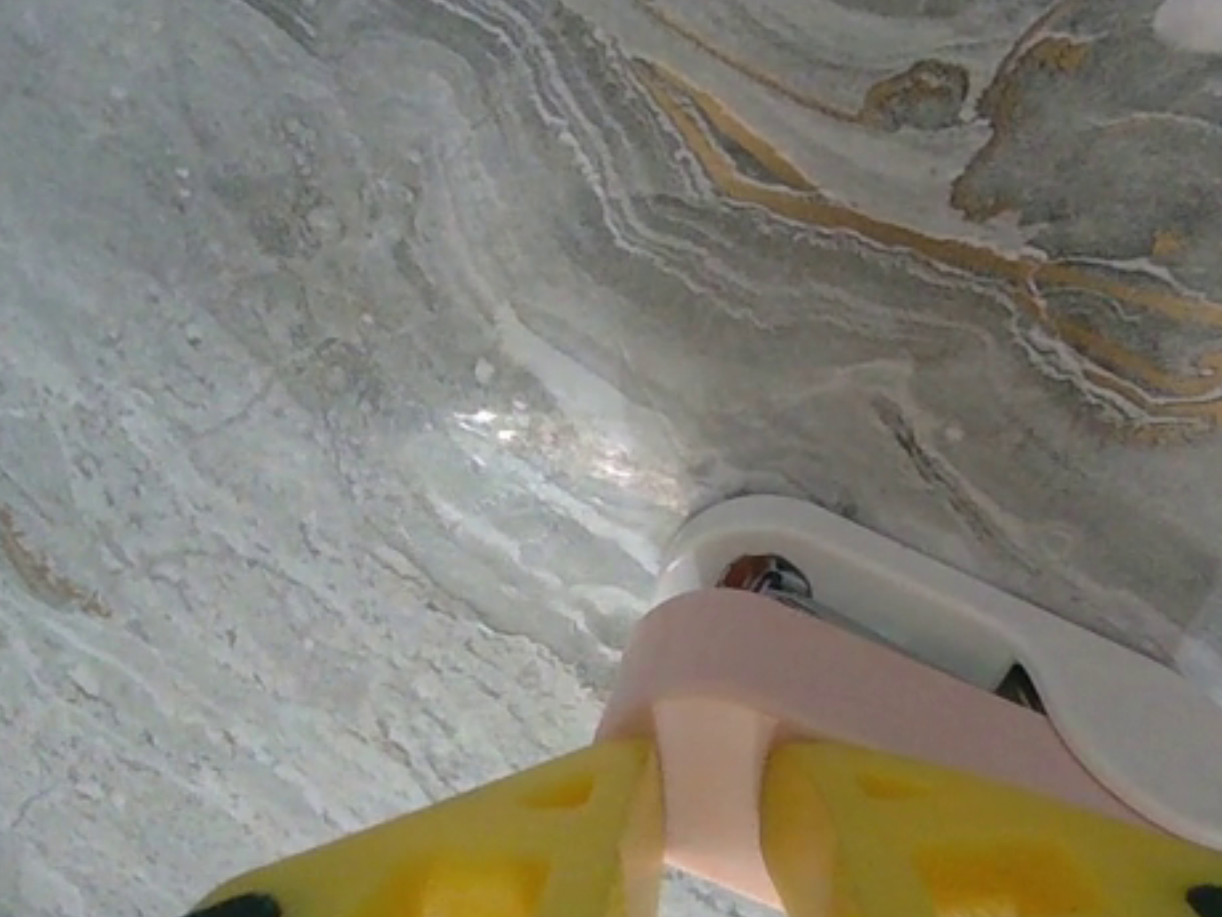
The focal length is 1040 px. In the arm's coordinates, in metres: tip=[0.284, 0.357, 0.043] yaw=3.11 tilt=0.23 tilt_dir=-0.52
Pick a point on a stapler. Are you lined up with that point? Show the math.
Stapler: pixel (933, 681)
Where the gripper would land: (735, 782)
Offset right in the image ≈ 0.017 m
Offset up in the image ≈ 0.005 m
Image right, in the arm's axes = (cos(yaw), sin(yaw)) = (cos(3.11), sin(3.11)) = (-1.000, 0.032)
Image up, in the arm's axes = (-sin(yaw), cos(yaw)) = (-0.032, -1.000)
Move = offset right · image right + offset up · image up = 0.017 · (-1.000, 0.032) + 0.005 · (-0.032, -1.000) = (-0.017, -0.004) m
New position = tip + move = (0.284, 0.357) + (-0.017, -0.004) = (0.267, 0.353) m
Length of the move = √((-0.017)² + (-0.004)²) = 0.017 m
Lined up (within 0.02 m)? 0.017 < 0.02, so yes
